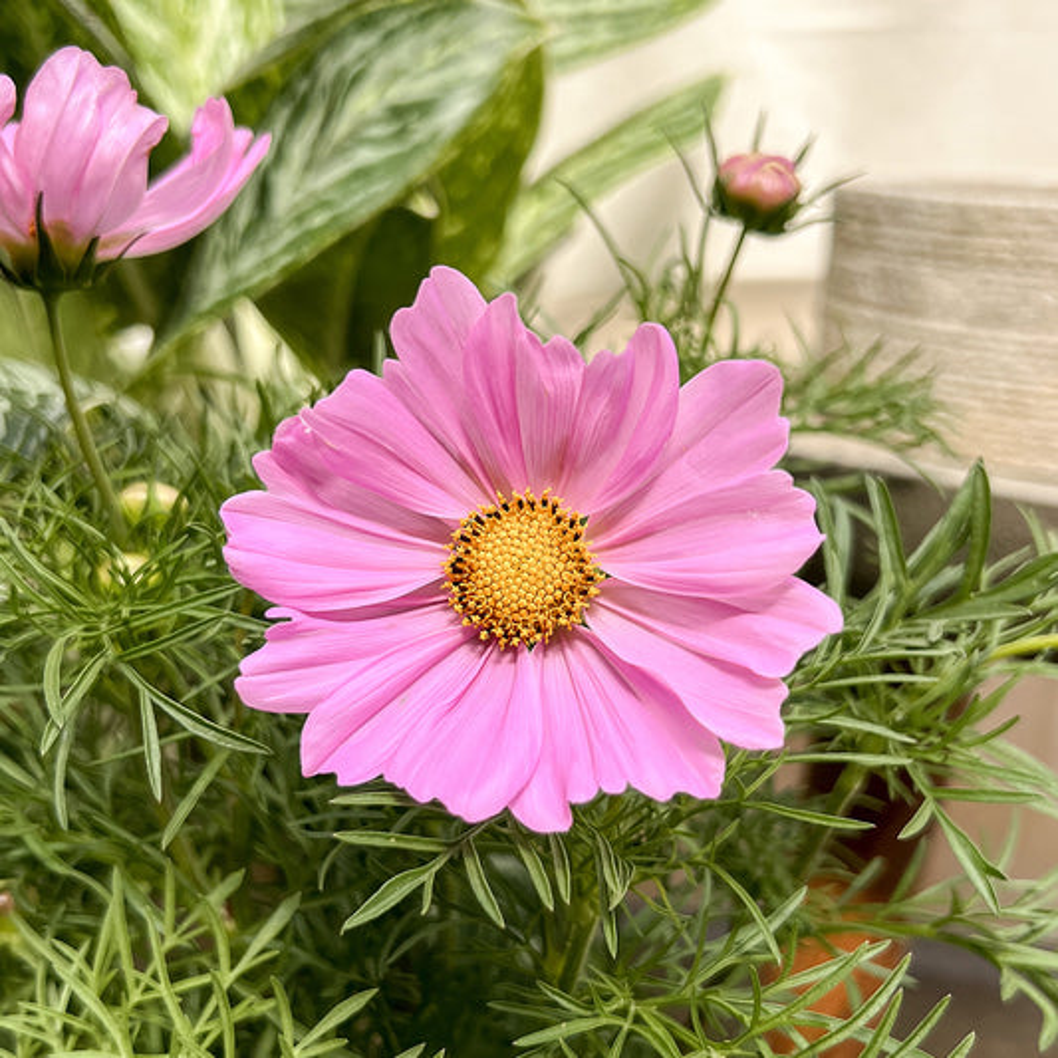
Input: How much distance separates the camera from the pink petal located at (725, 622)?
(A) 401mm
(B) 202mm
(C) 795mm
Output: B
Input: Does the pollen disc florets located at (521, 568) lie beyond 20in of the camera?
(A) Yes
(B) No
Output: B
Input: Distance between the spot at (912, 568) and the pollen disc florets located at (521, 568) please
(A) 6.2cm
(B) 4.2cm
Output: A
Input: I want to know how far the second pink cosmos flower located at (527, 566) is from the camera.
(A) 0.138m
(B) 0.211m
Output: B
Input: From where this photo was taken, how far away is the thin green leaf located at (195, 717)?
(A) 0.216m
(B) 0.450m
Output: A
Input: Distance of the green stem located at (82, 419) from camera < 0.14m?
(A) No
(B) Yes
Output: A
